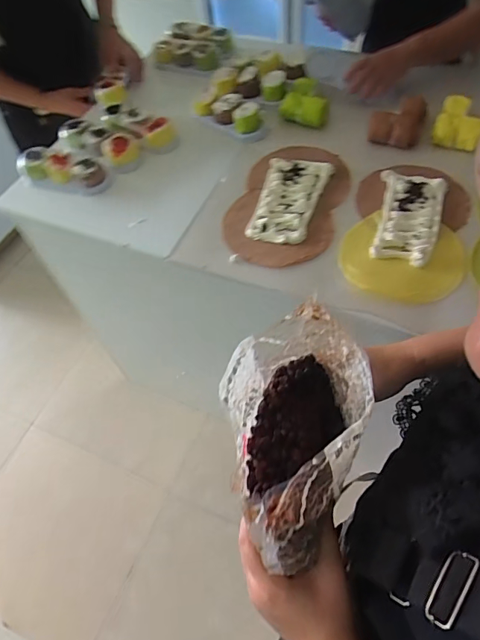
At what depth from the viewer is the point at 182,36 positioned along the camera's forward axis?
3.936ft

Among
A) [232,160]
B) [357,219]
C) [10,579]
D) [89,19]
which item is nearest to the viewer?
[357,219]

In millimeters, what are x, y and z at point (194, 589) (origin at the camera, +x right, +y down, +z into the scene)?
(-140, 837, 1355)

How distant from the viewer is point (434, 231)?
0.794 metres

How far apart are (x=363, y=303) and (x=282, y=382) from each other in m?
0.371

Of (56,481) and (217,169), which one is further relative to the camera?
(56,481)

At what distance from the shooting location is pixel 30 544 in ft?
4.977

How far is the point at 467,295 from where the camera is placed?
707 mm

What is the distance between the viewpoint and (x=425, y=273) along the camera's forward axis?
0.744 meters

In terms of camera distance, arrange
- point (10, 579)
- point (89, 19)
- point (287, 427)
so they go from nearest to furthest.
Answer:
point (287, 427) < point (89, 19) < point (10, 579)

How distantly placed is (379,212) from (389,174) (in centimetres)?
10.9

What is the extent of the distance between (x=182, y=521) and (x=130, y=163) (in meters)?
1.118

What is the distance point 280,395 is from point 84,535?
1.510 m

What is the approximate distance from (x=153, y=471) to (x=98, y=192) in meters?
1.108

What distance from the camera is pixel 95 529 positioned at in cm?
158.3

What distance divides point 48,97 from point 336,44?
81.1 centimetres

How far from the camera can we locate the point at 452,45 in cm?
103.3

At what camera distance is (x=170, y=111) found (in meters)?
1.175

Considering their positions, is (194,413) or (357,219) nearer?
(357,219)

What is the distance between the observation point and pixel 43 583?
4.833 feet

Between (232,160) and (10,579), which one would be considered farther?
(10,579)

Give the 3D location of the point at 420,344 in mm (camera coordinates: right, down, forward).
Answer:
(194, 26, 469)

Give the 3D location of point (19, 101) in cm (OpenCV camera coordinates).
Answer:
(-58.3, -57.9, 115.4)
